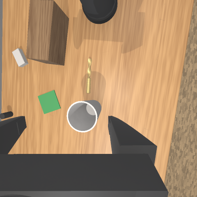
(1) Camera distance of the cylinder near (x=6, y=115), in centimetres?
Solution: Looks like 41.9 centimetres.
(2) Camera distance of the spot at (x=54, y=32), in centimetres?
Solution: Looks like 32.0 centimetres.
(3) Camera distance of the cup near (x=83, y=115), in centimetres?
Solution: Looks like 36.5 centimetres.
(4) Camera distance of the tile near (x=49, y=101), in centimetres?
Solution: Looks like 41.5 centimetres.
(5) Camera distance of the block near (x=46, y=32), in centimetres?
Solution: Looks like 30.6 centimetres.
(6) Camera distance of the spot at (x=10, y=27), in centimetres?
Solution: Looks like 41.8 centimetres.
